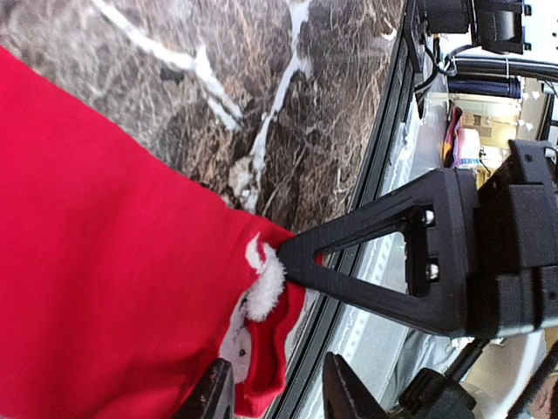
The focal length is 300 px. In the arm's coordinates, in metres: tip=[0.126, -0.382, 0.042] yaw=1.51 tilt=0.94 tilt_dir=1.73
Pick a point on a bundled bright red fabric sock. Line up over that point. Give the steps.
Bundled bright red fabric sock: at (128, 265)
Spot straight below the gripper: (223, 338)
Gap right in the image ≈ -0.032 m
Gap up in the image ≈ 0.041 m
Image right, in the arm's axes = (cos(yaw), sin(yaw)) = (cos(1.51), sin(1.51)) = (0.061, 0.998)
Image up, in the arm's axes = (-sin(yaw), cos(yaw)) = (-0.998, 0.061)
Move = gap right × image right + gap up × image up = -0.032 × (0.061, 0.998) + 0.041 × (-0.998, 0.061) = (-0.043, -0.029) m
New position = tip + move = (0.126, -0.382) + (-0.043, -0.029) = (0.083, -0.411) m
Length of the move = √((-0.043)² + (-0.029)²) = 0.052 m
Lined up to begin with (within 0.02 m)? 0.052 ≥ 0.02, so no
